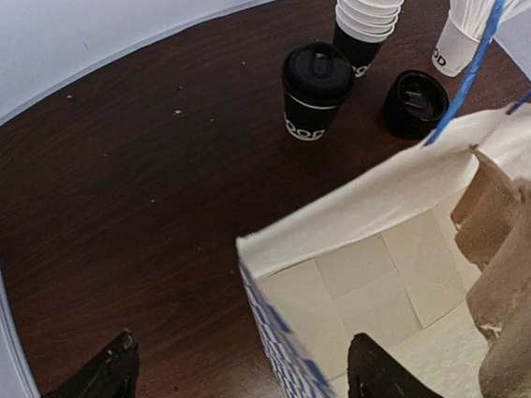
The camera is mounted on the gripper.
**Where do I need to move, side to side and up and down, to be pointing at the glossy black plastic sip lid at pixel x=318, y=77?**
right: 8.3 cm / up: 6.5 cm

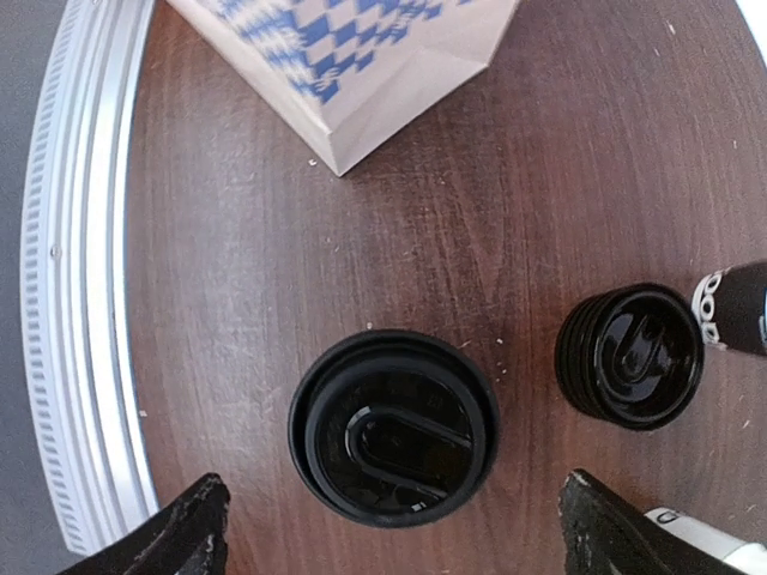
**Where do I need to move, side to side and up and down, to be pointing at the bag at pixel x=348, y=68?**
left: 2.0 cm / up: 10.9 cm

